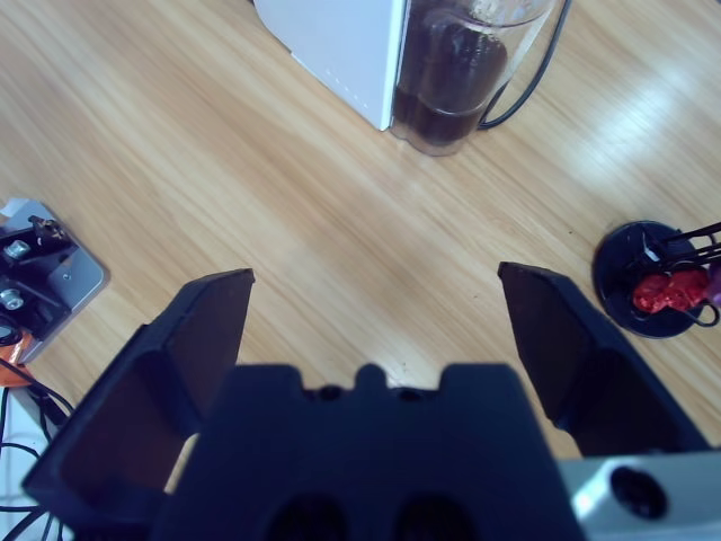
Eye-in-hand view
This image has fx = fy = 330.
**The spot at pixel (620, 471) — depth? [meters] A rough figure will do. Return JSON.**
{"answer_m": 0.05}

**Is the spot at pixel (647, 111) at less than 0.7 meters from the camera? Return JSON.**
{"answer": true}

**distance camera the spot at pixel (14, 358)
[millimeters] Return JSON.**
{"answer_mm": 274}

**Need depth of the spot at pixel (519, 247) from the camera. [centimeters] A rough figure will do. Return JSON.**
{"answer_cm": 32}

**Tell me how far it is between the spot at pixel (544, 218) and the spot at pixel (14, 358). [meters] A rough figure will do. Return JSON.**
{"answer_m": 0.49}

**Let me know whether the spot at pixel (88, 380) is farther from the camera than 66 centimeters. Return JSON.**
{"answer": false}

